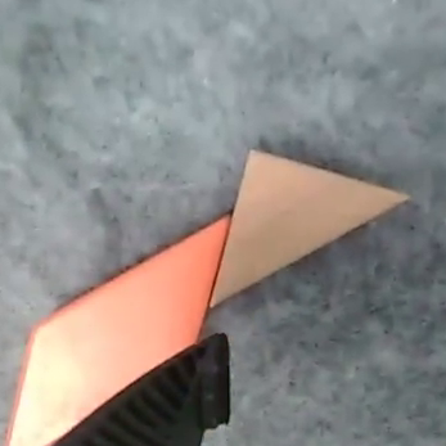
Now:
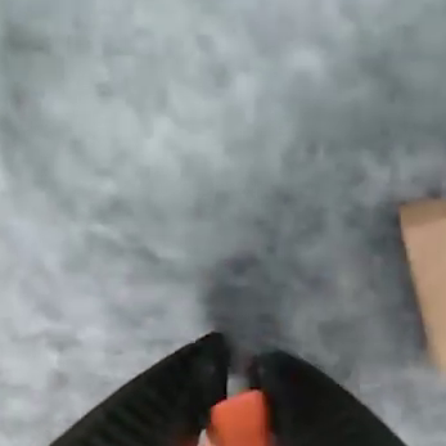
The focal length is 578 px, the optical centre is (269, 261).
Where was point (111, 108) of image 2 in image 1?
[105, 92]
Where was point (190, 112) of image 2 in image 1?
[163, 86]
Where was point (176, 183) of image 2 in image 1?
[157, 146]
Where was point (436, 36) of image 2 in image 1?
[324, 5]
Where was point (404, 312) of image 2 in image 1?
[355, 237]
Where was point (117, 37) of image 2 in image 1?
[107, 38]
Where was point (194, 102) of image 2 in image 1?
[165, 78]
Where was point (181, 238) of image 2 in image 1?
[165, 195]
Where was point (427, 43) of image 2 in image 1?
[319, 10]
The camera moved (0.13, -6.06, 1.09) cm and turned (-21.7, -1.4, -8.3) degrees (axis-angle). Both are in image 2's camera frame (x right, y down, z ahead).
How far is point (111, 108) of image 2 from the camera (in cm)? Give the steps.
Match in image 1: (105, 92)
Lens distortion: small
With the camera's turn undone = (105, 92) rotated by (21.7, 1.4, 8.3) degrees = (135, -216)
Shift in y = -216 − 108 = -324 px
Pixels from centre = -216 − 261 = -477 px
Depth = (focal length × move down − pixels from centre × move ahead) ÷ shift = (578 × (-6.06) − (-477) × 1.09) ÷ (-324) = (-3502.68 − (-519.93)) ÷ (-324) = -2982.75 ÷ (-324) = 9.2 cm
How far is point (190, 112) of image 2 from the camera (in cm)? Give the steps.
Match in image 1: (163, 86)
Lens distortion: small
With the camera's turn undone = (163, 86) rotated by (21.7, 1.4, 8.3) degrees = (206, -215)
Shift in y = -215 − 112 = -327 px
Pixels from centre = -215 − 261 = -476 px
Depth = (focal length × move down − pixels from centre × move ahead) ÷ shift = (578 × (-6.06) − (-476) × 1.09) ÷ (-327) = (-3502.68 − (-518.84)) ÷ (-327) = -2983.84 ÷ (-327) = 9.1 cm
